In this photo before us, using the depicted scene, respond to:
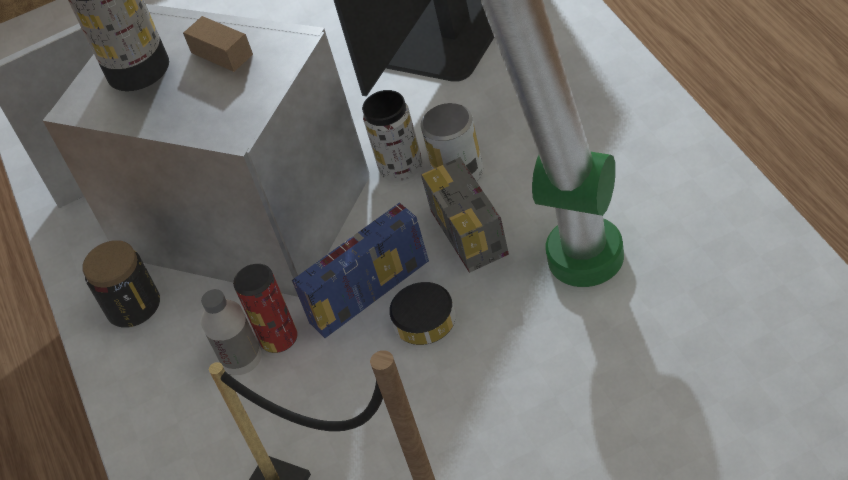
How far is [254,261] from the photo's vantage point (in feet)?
6.18

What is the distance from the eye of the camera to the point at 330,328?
1.85 m

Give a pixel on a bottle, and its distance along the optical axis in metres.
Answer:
(229, 333), 1.776 metres

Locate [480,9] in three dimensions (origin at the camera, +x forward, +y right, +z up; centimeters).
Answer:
(222.5, 9.2, 37.4)

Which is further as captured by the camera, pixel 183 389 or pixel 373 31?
pixel 373 31

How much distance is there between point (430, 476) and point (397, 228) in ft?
1.47

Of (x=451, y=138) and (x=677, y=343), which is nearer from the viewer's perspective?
(x=677, y=343)

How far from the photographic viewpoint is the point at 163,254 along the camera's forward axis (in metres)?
1.97

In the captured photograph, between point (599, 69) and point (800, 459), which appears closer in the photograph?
point (800, 459)

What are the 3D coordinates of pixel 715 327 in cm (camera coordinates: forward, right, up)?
(174.9, 37.1, -11.1)

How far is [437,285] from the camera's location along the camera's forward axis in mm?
1833

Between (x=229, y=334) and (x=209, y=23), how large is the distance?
0.41 metres

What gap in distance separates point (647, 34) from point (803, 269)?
1576 mm

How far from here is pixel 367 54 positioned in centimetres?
199.5

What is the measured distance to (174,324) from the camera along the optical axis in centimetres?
192.1

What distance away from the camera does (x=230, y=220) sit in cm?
182.6

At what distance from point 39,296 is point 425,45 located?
1311mm

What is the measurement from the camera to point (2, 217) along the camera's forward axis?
3.27 metres
